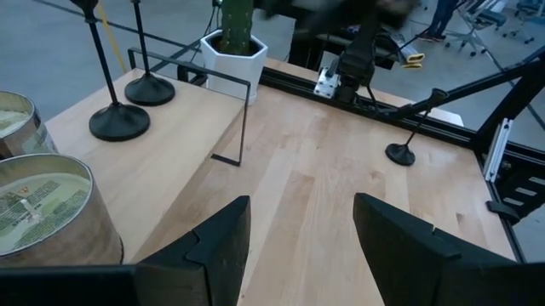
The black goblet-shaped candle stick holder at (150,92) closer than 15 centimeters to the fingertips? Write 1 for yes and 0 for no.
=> 0
